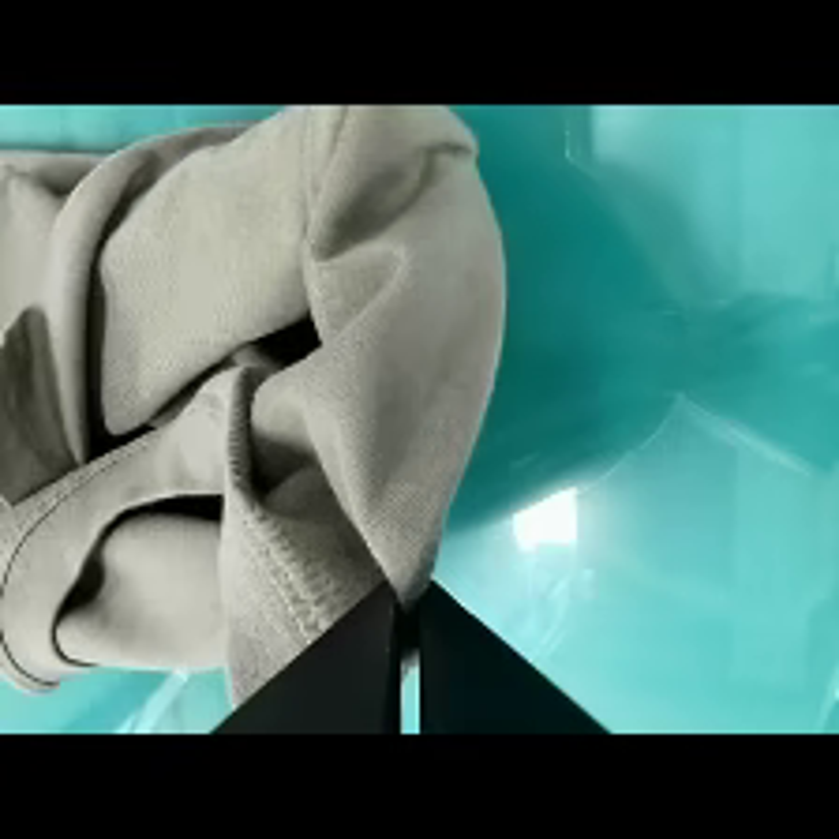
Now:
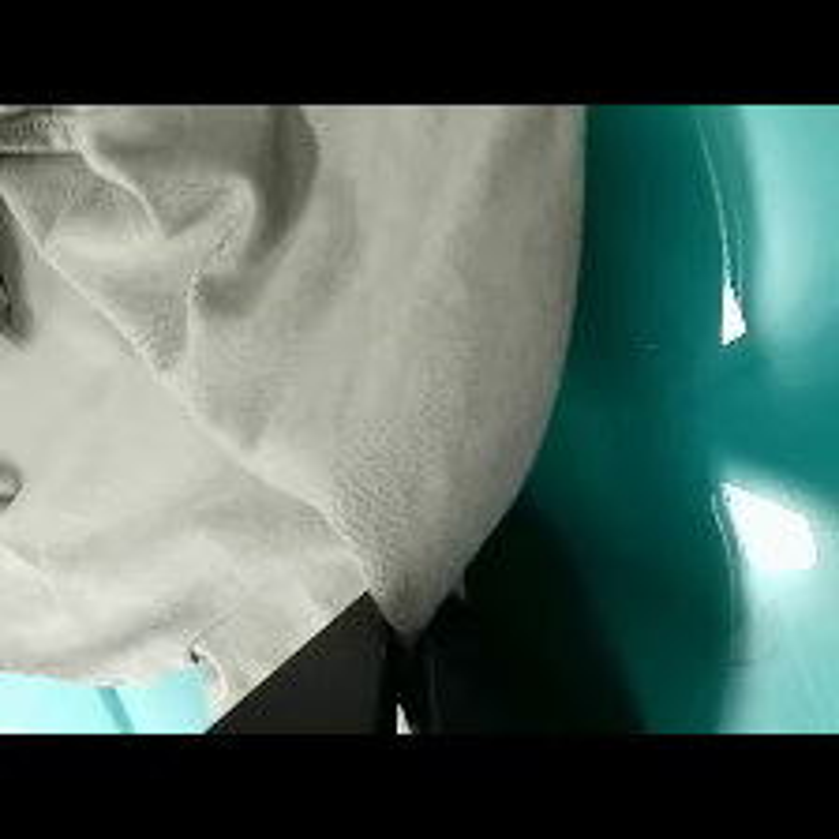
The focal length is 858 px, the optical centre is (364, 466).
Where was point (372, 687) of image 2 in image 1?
on the gripper
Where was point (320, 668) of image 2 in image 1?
on the gripper
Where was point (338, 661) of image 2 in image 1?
on the gripper
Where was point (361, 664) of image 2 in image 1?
on the gripper
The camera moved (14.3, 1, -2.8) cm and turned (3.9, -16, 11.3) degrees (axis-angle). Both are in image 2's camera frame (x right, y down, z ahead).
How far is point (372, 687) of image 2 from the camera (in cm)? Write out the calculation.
In image 1: it moves with the camera, so can't triangulate
Depth ≈ 12.0 cm
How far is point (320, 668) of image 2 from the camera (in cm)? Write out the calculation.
In image 1: it moves with the camera, so can't triangulate
Depth ≈ 12.3 cm
